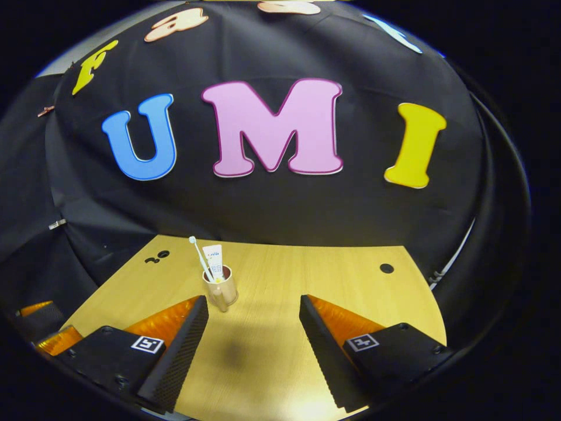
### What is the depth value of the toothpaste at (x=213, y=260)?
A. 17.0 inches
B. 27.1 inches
A. 17.0 inches

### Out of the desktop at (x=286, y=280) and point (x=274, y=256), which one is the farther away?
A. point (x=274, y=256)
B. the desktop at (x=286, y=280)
A. point (x=274, y=256)

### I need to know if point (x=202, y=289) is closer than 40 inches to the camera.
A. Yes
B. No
A. Yes

